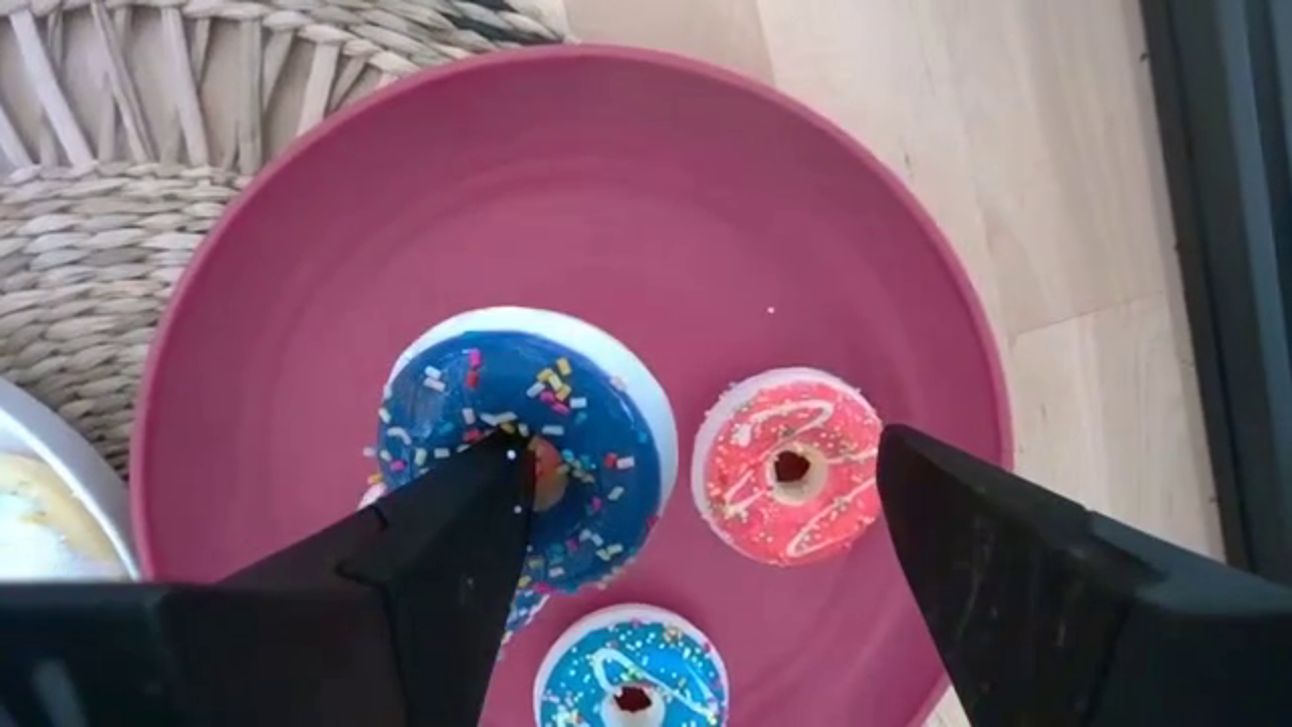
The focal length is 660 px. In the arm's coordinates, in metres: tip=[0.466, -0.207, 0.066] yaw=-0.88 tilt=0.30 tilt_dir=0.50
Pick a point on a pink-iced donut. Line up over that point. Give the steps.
Pink-iced donut: pixel (790, 469)
Where the gripper would land: (676, 421)
Gap right in the image ~ 0.027 m
Gap up in the image ~ -0.010 m
Image right, in the arm's axes = (cos(yaw), sin(yaw)) = (cos(-0.88), sin(-0.88)) = (0.637, -0.771)
Image up, in the arm's axes = (-sin(yaw), cos(yaw)) = (0.771, 0.637)
Move = gap right * image right + gap up * image up = 0.027 * (0.637, -0.771) + (-0.010) * (0.771, 0.637) = (0.009, -0.027) m
Goal = tip + move = (0.466, -0.207) + (0.009, -0.027) = (0.475, -0.234) m
Length of the move = sqrt(0.009**2 + (-0.027)**2) = 0.028 m
Lined up already (within 0.02 m)? 0.028 >= 0.02, so no
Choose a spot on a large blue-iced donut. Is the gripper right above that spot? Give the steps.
Large blue-iced donut: pixel (576, 435)
Where the gripper would land: (676, 421)
Gap right in the image ~ -0.021 m
Gap up in the image ~ 0.009 m (as if seen from straight overhead; perspective puts the point's pixel below the landing spot)
Image right, in the arm's axes = (cos(yaw), sin(yaw)) = (cos(-0.88), sin(-0.88)) = (0.637, -0.771)
Image up, in the arm's axes = (-sin(yaw), cos(yaw)) = (0.771, 0.637)
Move = gap right * image right + gap up * image up = -0.021 * (0.637, -0.771) + 0.009 * (0.771, 0.637) = (-0.006, 0.022) m
Goal = tip + move = (0.466, -0.207) + (-0.006, 0.022) = (0.460, -0.185) m
Length of the move = sqrt((-0.006)**2 + 0.022**2) = 0.023 m
Lined up (within 0.02 m)? 0.023 >= 0.02, so no
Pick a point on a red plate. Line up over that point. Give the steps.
Red plate: pixel (606, 182)
Where the gripper would land: (676, 421)
Gap right in the image ~ -0.018 m
Gap up in the image ~ 0.059 m
Image right, in the arm's axes = (cos(yaw), sin(yaw)) = (cos(-0.88), sin(-0.88)) = (0.637, -0.771)
Image up, in the arm's axes = (-sin(yaw), cos(yaw)) = (0.771, 0.637)
Move = gap right * image right + gap up * image up = -0.018 * (0.637, -0.771) + 0.059 * (0.771, 0.637) = (0.034, 0.051) m
Goal = tip + move = (0.466, -0.207) + (0.034, 0.051) = (0.500, -0.156) m
Length of the move = sqrt(0.034**2 + 0.051**2) = 0.061 m
Lined up already (within 0.02 m)? 0.061 >= 0.02, so no
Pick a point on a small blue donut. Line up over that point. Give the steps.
Small blue donut: pixel (626, 687)
Where the gripper would land: (676, 421)
Gap right in the image ~ -0.013 m
Gap up in the image ~ -0.063 m
Image right, in the arm's axes = (cos(yaw), sin(yaw)) = (cos(-0.88), sin(-0.88)) = (0.637, -0.771)
Image up, in the arm's axes = (-sin(yaw), cos(yaw)) = (0.771, 0.637)
Move = gap right * image right + gap up * image up = -0.013 * (0.637, -0.771) + (-0.063) * (0.771, 0.637) = (-0.057, -0.030) m
Goal = tip + move = (0.466, -0.207) + (-0.057, -0.030) = (0.409, -0.237) m
Length of the move = sqrt((-0.057)**2 + (-0.030)**2) = 0.064 m
Lined up already (within 0.02 m)? 0.064 >= 0.02, so no
